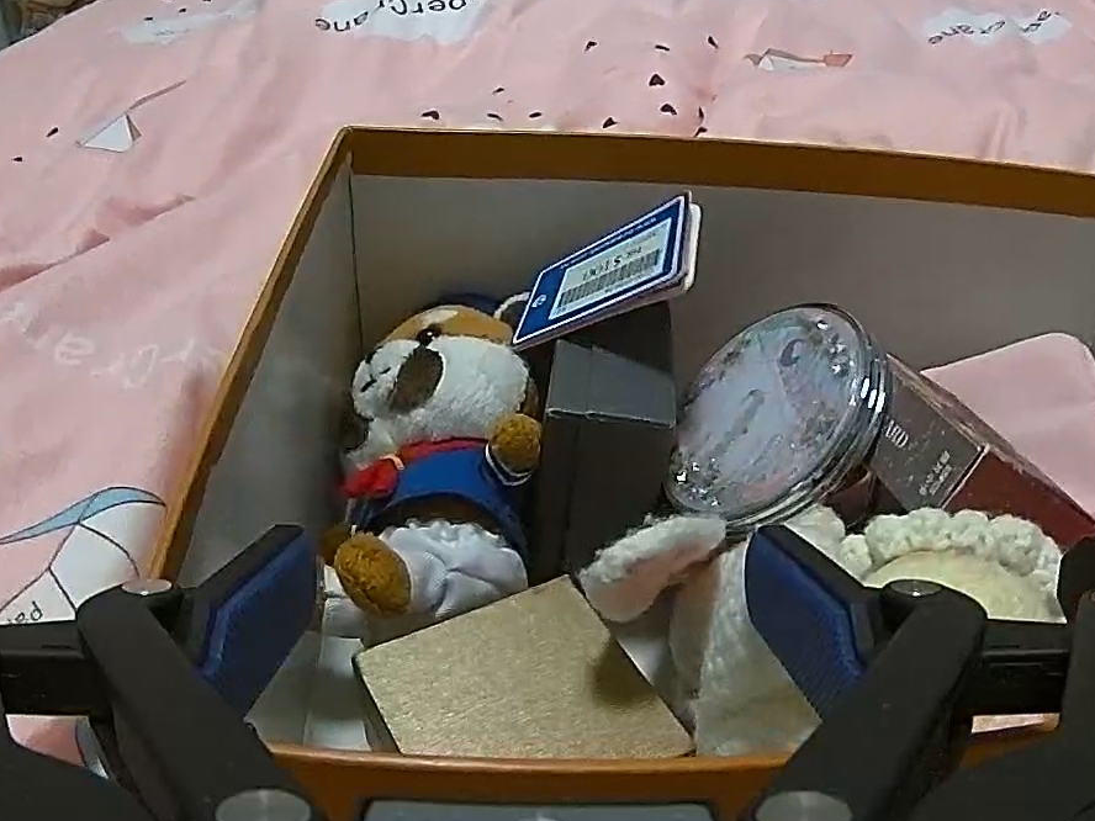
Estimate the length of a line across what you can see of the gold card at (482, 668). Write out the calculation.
Physical size ≈ 6.3 cm
Edges: (355, 668), (638, 668)
Size in the image = 638 - 355 = 283 px
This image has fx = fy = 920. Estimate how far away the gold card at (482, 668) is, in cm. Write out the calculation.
Distance = focal length * physical size / size in the image = 920 * 6.3 / 283 = 20.5 cm
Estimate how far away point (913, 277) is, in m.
0.31
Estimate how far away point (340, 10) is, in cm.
74.0
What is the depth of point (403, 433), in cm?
25.3
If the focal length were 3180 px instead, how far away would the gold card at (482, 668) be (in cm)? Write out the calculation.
Distance = focal length * physical size / size in the image = 3180 * 6.3 / 283 = 70.8 cm
